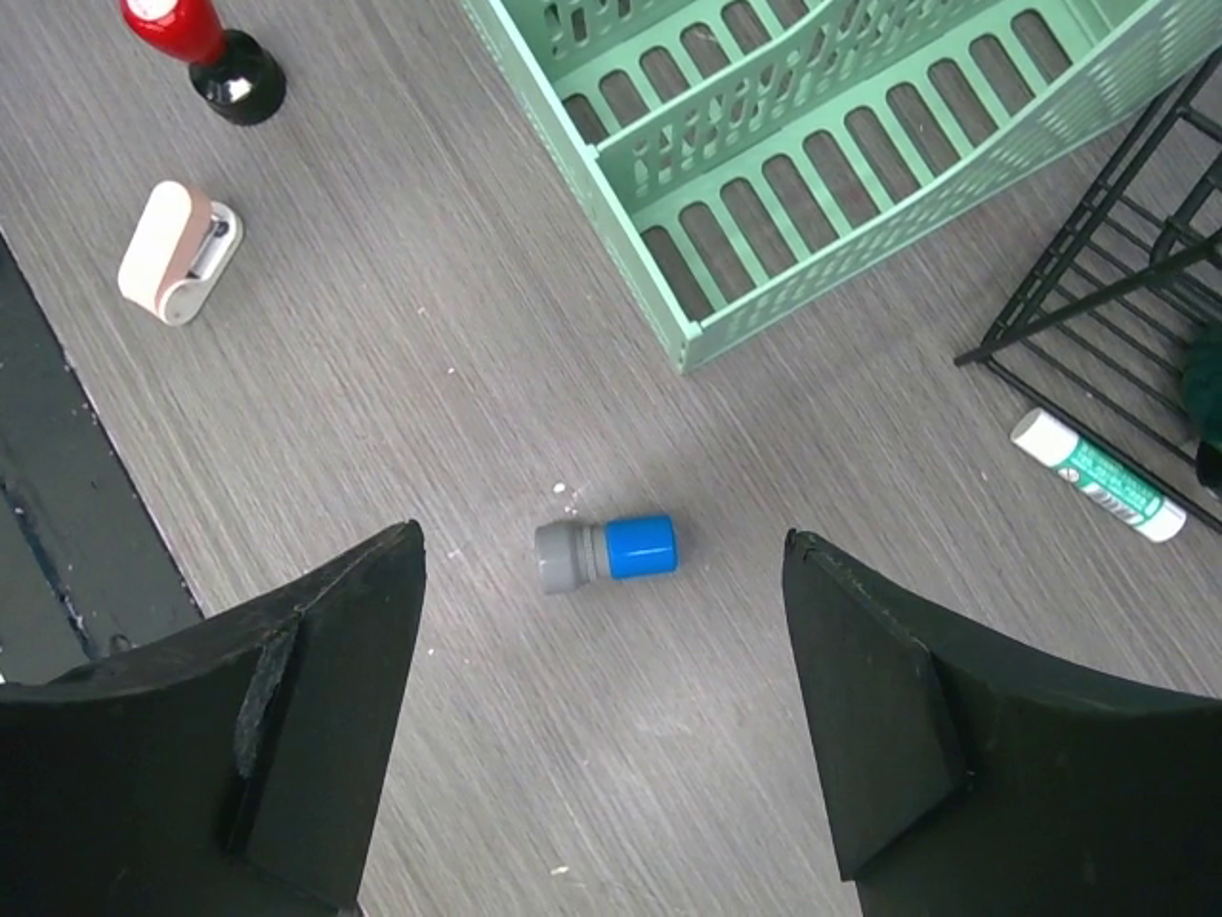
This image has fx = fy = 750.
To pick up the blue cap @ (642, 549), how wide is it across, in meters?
I'd estimate 0.030 meters.

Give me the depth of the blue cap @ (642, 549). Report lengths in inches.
I'd say 13.3 inches.

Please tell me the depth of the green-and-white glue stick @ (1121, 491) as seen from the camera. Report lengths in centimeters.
Roughly 33.6 centimeters.

